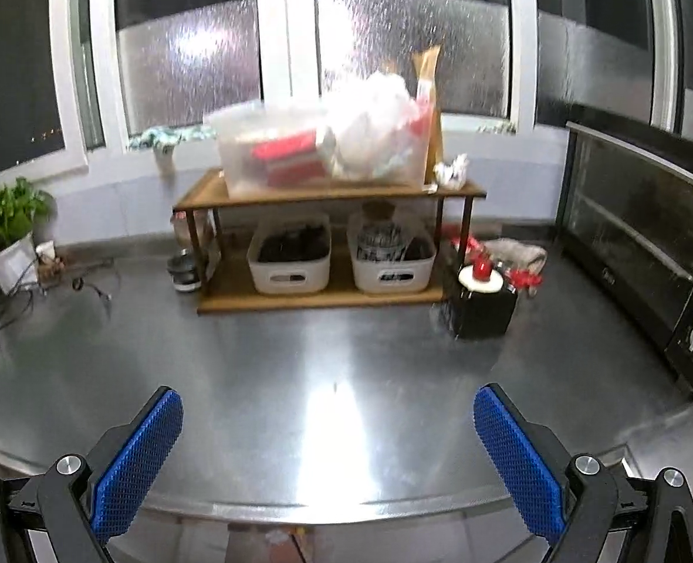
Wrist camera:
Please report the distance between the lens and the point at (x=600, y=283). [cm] ~62.6 cm
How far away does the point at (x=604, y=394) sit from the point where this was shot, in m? ~0.405 m
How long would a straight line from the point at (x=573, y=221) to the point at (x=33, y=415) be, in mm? ~1121 mm
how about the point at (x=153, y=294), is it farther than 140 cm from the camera no
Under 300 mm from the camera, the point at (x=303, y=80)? no
